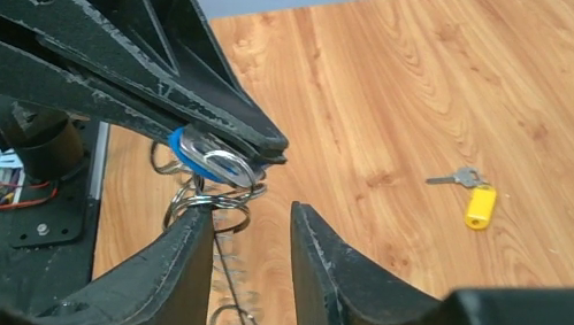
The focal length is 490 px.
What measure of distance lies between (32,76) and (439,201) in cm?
41.4

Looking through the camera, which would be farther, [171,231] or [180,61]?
[180,61]

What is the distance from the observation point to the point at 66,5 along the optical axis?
12.8 cm

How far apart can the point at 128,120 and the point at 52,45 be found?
0.095 feet

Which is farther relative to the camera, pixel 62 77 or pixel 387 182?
pixel 387 182

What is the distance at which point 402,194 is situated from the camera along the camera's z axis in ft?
1.603

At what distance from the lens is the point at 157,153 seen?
53.4 centimetres

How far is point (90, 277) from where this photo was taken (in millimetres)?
439

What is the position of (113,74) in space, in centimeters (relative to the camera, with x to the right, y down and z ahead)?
(-4.9, -2.5, 13.6)

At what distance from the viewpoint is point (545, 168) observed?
0.504 metres

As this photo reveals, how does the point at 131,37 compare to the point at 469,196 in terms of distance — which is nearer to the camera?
the point at 131,37

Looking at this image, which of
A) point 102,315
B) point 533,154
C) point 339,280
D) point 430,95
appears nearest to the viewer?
point 102,315

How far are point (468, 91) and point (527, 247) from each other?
0.204m

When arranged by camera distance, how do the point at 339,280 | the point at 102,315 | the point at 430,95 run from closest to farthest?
the point at 102,315, the point at 339,280, the point at 430,95

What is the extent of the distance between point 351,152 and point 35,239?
0.326 metres

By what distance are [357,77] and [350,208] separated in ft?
0.631

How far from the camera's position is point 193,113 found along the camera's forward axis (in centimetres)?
14.1

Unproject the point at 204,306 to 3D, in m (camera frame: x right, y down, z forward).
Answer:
(-0.021, 0.036, 0.124)

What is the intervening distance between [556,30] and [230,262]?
511 millimetres

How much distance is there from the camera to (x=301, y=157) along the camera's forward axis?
1.717 ft

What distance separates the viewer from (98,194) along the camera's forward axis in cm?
49.8

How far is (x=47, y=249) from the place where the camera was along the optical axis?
45.4 cm

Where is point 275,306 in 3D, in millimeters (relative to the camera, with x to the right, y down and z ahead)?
(-10, 121, 418)
